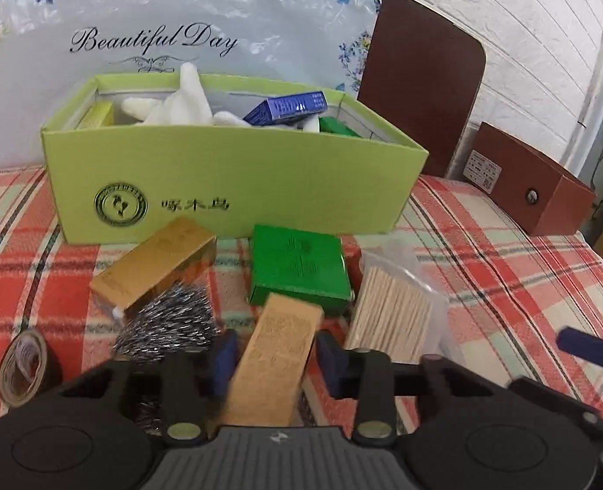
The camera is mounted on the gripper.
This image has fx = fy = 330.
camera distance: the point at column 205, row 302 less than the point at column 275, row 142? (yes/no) Yes.
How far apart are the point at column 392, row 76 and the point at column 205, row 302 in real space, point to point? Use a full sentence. The estimated distance from the point at column 205, row 302 to the point at column 392, row 76 is 35.6cm.
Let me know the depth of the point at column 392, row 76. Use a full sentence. Judging by eye, the point at column 392, row 76 is 35.8cm from the camera.
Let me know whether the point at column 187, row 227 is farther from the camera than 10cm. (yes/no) Yes.
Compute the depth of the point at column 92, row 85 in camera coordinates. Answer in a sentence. The distance from the camera to the point at column 92, row 85 comes out to 22.6cm.
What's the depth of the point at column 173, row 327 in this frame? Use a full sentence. Seen from the camera, the point at column 173, row 327 lies at a depth of 12.8cm.
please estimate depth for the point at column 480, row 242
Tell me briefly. The point at column 480, row 242 sits 34.0cm from the camera.
